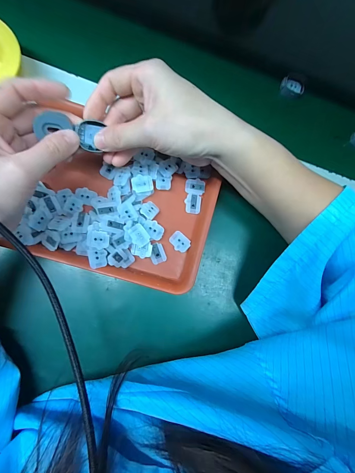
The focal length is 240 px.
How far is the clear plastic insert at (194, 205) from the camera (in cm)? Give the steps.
Edges: (193, 193), (193, 214)
Physical size ≈ 2.3 cm
Apparent size = 214 − 193 = 21 px
Distance from the camera = focal length × physical size / apparent size = 240 × 2.3 / 21 = 26.3 cm
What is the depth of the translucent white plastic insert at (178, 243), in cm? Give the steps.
Edges: (171, 235), (187, 250)
Physical size ≈ 2.3 cm
Apparent size = √((187 − 171)² + (250 − 235)²) = 22 px
Distance from the camera = focal length × physical size / apparent size = 240 × 2.3 / 22 = 25.1 cm
